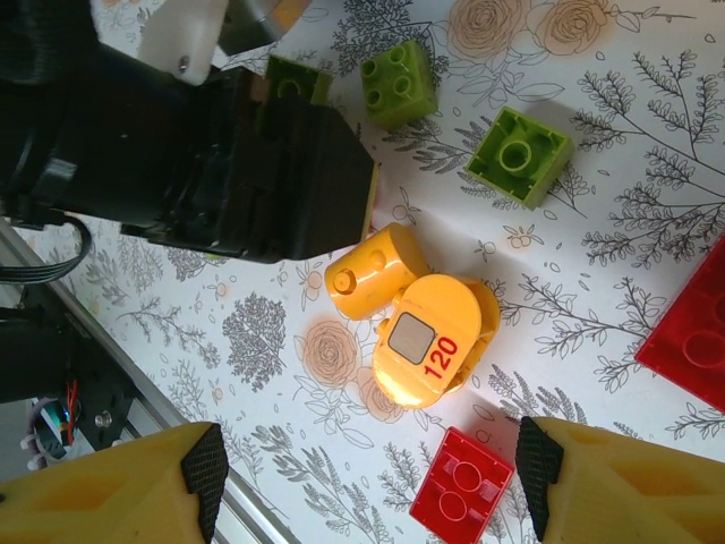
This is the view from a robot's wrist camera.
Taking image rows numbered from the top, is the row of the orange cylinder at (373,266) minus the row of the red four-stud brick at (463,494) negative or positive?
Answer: negative
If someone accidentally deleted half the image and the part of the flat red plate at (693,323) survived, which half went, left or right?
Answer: left
